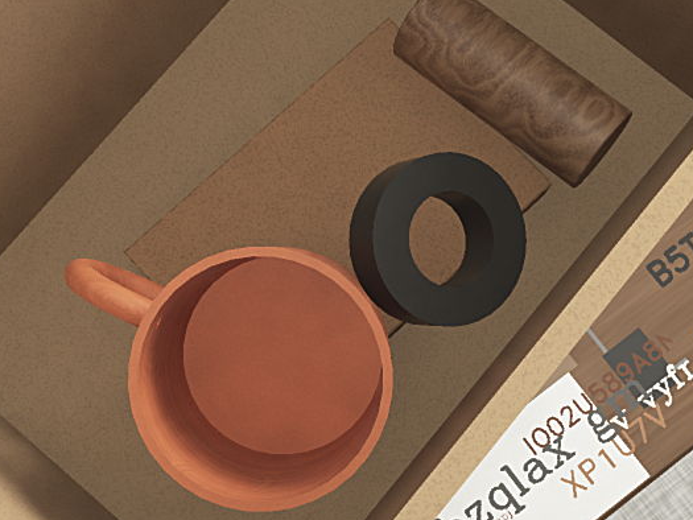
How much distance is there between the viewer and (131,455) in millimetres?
453

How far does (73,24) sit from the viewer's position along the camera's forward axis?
382mm

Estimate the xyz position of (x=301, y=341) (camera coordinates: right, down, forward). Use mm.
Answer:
(-17, 31, 428)

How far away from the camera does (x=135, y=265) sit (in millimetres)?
466

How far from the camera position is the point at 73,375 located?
0.46 meters

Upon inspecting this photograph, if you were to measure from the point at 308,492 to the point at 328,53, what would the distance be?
8.16 inches

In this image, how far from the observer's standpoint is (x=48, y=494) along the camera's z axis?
1.315ft

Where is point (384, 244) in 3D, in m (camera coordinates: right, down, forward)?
(0.012, -0.005, 0.362)

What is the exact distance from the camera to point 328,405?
1.405 feet

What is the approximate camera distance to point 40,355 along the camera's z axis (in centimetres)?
46.0

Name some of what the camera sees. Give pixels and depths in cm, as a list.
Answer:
- mug (251, 371): 42.9 cm
- cylinder (510, 82): 41.5 cm

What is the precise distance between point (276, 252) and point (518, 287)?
147 mm

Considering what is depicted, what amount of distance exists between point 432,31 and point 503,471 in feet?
0.58

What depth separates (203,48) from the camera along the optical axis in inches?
18.92
